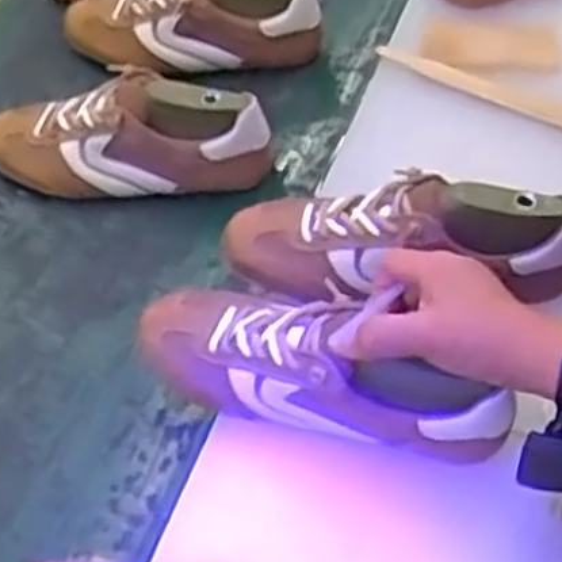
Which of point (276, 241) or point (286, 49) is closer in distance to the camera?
point (276, 241)

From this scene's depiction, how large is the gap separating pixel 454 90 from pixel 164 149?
10.29 inches

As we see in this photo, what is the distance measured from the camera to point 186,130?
83.9cm

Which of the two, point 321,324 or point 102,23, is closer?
point 321,324

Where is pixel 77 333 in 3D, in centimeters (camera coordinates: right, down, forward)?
(-16.1, 4.1, 79.4)

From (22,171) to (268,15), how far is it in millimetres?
275

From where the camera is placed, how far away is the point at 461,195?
0.661 m

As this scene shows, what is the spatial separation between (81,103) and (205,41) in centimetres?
15.0

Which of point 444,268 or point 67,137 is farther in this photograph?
point 67,137

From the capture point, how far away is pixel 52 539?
0.690 m

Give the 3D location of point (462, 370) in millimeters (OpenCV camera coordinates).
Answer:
(106, 52, 566)

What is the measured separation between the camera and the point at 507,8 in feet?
2.985

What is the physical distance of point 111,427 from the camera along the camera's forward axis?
2.437 ft

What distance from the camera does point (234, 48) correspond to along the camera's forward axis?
952 mm

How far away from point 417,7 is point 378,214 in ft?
1.052

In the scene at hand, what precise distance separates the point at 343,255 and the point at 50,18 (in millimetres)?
536

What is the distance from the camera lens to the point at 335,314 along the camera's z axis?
2.024 feet

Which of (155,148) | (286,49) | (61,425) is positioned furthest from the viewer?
(286,49)

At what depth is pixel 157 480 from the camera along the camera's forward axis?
0.698 metres

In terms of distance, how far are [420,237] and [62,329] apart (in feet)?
1.013

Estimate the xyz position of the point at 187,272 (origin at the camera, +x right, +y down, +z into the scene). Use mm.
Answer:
(-77, -7, 815)

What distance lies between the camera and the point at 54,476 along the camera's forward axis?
727 millimetres

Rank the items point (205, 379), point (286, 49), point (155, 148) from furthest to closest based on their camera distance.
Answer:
point (286, 49) > point (155, 148) > point (205, 379)
